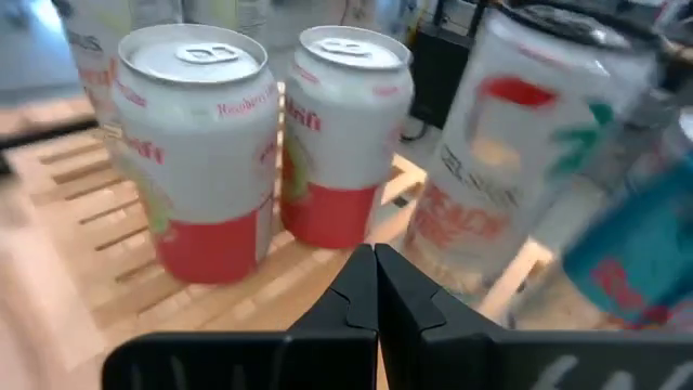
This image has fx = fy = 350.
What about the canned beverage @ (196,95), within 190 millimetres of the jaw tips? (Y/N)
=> Y
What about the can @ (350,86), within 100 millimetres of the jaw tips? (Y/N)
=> Y
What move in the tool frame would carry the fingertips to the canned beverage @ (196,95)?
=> left by 63 millimetres, then up by 46 millimetres, then forward by 33 millimetres
